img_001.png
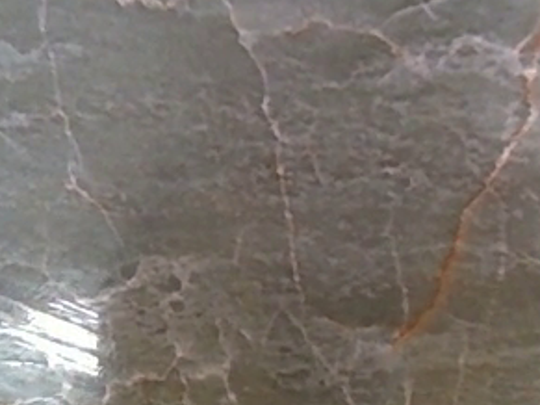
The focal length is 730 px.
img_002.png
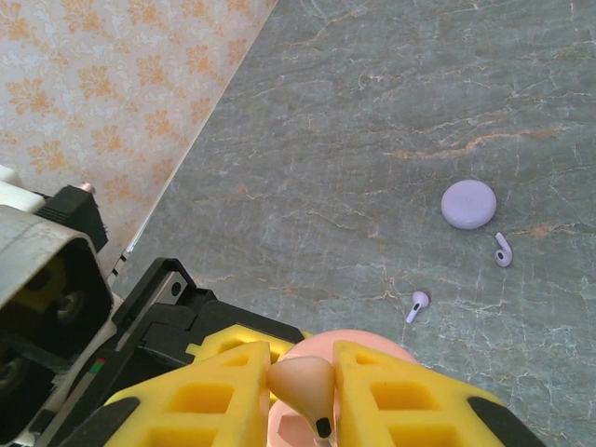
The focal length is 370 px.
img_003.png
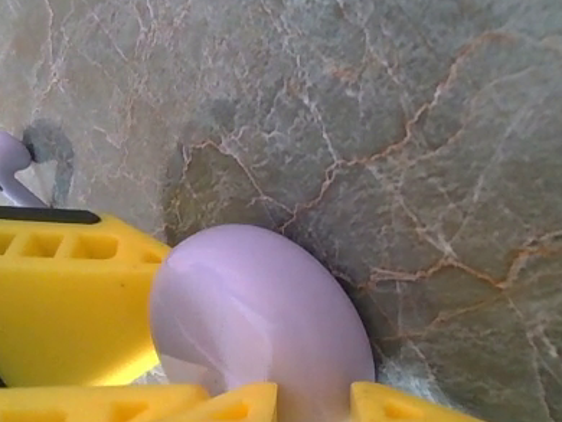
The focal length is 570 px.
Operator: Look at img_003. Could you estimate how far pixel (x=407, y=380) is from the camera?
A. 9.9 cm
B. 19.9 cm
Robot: A. 9.9 cm
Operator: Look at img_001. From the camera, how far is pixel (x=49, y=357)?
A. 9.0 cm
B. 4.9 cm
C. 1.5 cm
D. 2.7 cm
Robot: A. 9.0 cm
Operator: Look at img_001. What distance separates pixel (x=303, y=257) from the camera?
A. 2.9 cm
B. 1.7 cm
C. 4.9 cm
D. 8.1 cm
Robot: D. 8.1 cm
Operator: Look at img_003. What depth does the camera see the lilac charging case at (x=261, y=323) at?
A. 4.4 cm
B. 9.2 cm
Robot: B. 9.2 cm
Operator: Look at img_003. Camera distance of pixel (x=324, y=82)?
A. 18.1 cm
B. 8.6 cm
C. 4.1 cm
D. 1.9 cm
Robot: B. 8.6 cm
